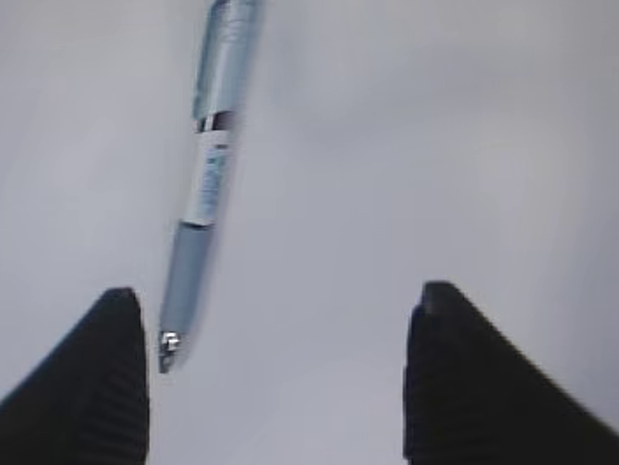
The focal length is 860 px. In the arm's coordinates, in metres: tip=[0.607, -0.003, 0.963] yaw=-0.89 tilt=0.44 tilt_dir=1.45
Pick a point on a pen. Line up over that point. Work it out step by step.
Pen: at (211, 173)
Spot straight below the gripper: (424, 149)
Gap right in the picture ≈ -0.071 m
Gap up in the picture ≈ -0.010 m
Picture right, in the arm's axes = (cos(yaw), sin(yaw)) = (cos(-0.89), sin(-0.89)) = (0.629, -0.777)
Picture up, in the arm's axes = (-sin(yaw), cos(yaw)) = (0.777, 0.629)
Move = gap right * picture right + gap up * picture up = -0.071 * (0.629, -0.777) + (-0.010) * (0.777, 0.629) = (-0.052, 0.049) m
New position = tip + move = (0.607, -0.003) + (-0.052, 0.049) = (0.555, 0.046) m
Length of the move = sqrt((-0.052)^2 + 0.049^2) = 0.071 m
Lined up already (within 0.02 m)? 0.071 >= 0.02, so no
